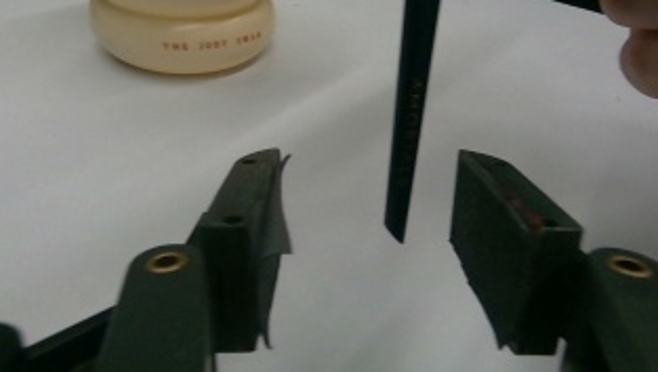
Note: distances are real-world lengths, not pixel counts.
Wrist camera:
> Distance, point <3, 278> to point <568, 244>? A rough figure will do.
16 centimeters.
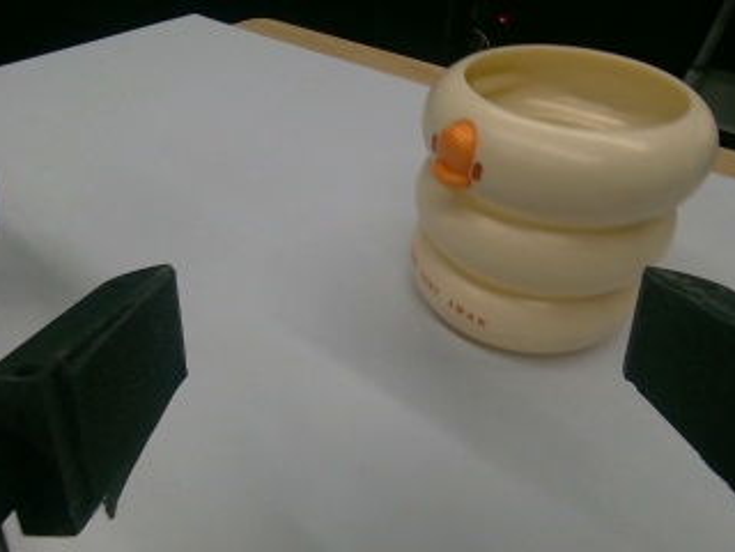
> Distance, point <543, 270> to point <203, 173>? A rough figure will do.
22 centimeters.
